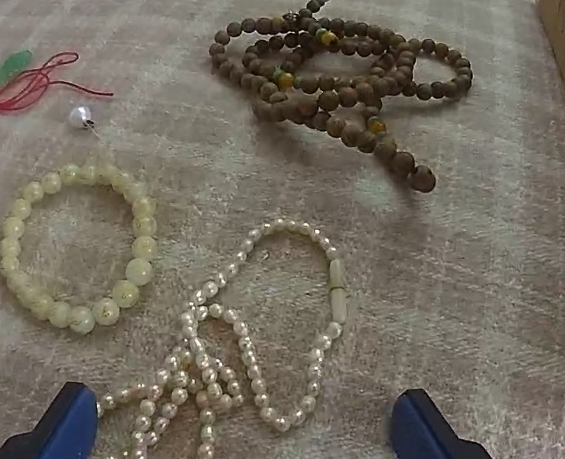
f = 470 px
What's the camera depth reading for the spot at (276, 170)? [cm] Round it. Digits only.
16
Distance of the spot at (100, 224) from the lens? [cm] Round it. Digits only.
15
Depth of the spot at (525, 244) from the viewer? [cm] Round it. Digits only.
14
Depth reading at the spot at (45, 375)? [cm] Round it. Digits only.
12
